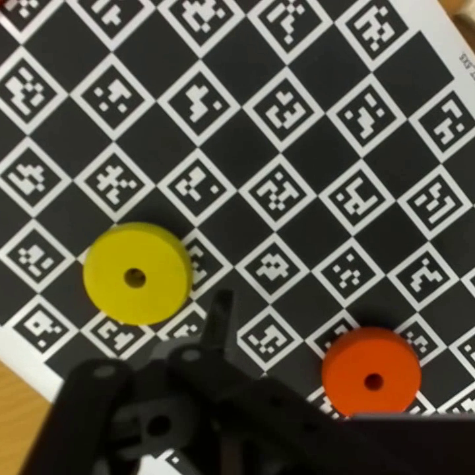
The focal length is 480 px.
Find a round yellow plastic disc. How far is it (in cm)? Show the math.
Position in the image: (138, 266)
Opposite edges: (83, 273), (191, 273)
Size in pixels = 191 - 83 = 108 px
Physical size ≈ 3.7 cm
Depth = focal length × physical size / size in pixels = 480 × 3.7 / 108 = 16.4 cm
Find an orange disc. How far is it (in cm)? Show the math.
Position in the image: (369, 365)
Opposite edges: (322, 374), (419, 367)
Size in pixels = √((419 - 322)² + (374 - 367)²) = 97 px
Physical size ≈ 3.6 cm
Depth = focal length × physical size / size in pixels = 480 × 3.6 / 97 = 17.8 cm
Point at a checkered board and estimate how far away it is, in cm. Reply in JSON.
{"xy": [293, 127], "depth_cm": 16.3}
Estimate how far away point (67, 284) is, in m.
0.175
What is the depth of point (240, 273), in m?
0.177
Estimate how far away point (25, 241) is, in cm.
17.1
